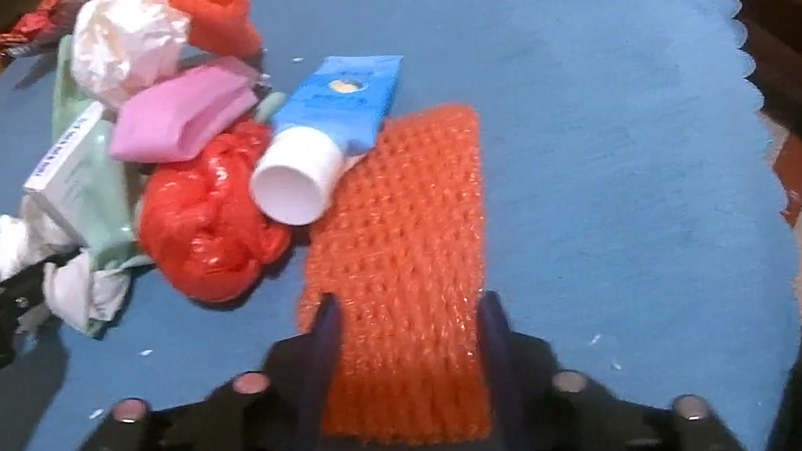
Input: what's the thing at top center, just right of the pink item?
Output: It's a blue squeeze tube with a white cap.
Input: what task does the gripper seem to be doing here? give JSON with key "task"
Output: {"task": "picking up or placing an orange textured cloth on a blue surface"}
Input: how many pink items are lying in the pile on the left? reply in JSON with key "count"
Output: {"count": 1}
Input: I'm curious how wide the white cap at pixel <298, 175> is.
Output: Side to side, the width of the white cap at pixel <298, 175> is about 2.7cm.
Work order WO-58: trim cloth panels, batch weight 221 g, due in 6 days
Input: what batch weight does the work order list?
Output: The work order lists a batch weight of 221 g.
